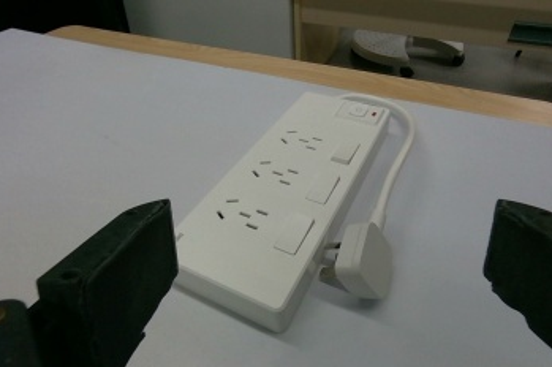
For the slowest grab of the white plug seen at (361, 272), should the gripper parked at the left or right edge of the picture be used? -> left
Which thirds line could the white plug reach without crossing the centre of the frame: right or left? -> right
